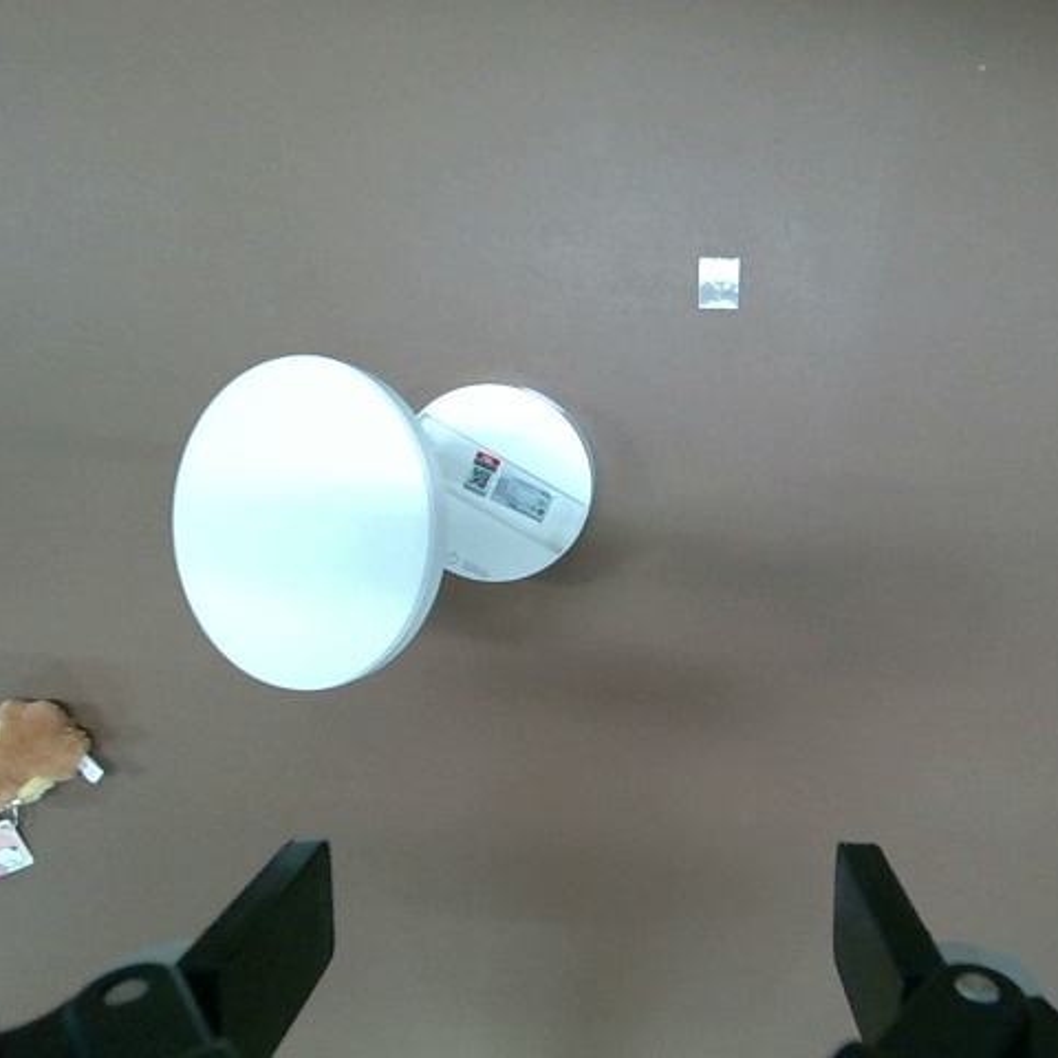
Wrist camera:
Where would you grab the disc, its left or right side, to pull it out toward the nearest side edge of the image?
left

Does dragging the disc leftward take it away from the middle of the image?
yes

